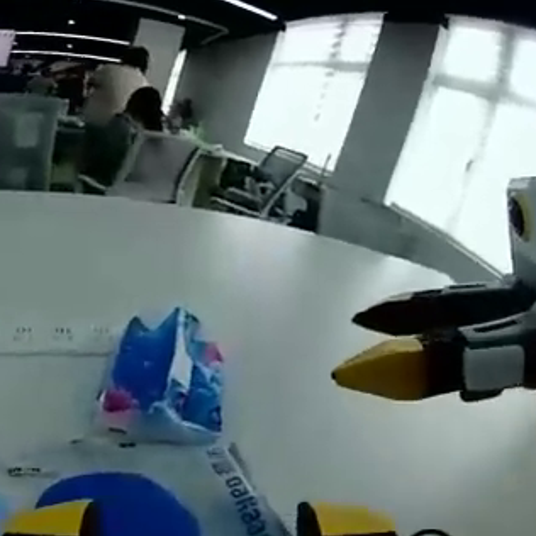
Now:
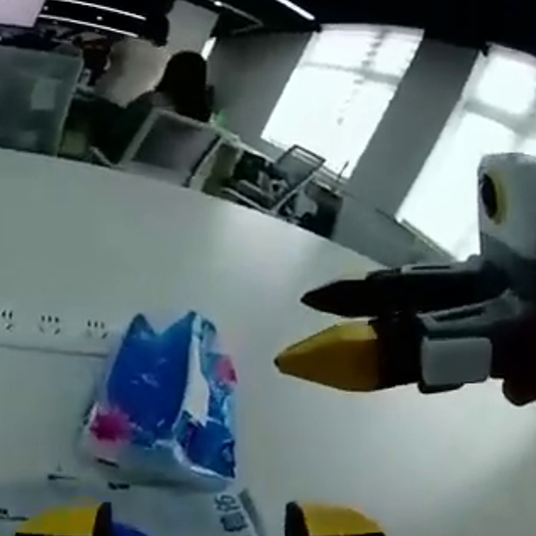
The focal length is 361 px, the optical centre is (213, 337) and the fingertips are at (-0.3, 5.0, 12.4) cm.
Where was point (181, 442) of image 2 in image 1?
[175, 408]
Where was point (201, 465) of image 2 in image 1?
[191, 421]
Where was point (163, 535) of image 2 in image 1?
[164, 478]
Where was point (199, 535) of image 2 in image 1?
[194, 477]
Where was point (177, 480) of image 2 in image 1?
[175, 440]
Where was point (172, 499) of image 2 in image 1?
[170, 452]
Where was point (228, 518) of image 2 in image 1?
[218, 464]
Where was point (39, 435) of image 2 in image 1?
[61, 415]
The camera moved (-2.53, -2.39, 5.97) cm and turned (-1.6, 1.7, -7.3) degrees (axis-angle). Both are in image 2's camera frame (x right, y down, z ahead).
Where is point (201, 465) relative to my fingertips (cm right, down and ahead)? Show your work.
Same point in image 1: (191, 421)
Lens distortion: too large to triangulate
Estimated depth ≈ 21.3 cm
Right of the camera ≈ -0.8 cm
Down from the camera ≈ 7.9 cm
From the fingertips = (right, down, depth) - fingertips = (-0.8, 7.9, 21.3) - (-0.3, 5.0, 12.4) = (-0.5, 2.9, 8.9) cm
Would closing now pinch that exact spot? no
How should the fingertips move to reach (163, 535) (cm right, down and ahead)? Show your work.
Same point in image 1: (164, 478)
Lens distortion: too large to triangulate
Estimated depth ≈ 18.2 cm
Right of the camera ≈ -2.9 cm
Down from the camera ≈ 11.3 cm
From the fingertips = (right, down, depth) - fingertips = (-2.9, 11.3, 18.2) - (-0.3, 5.0, 12.4) = (-2.6, 6.3, 5.8) cm
Would closing now pinch that exact spot? no
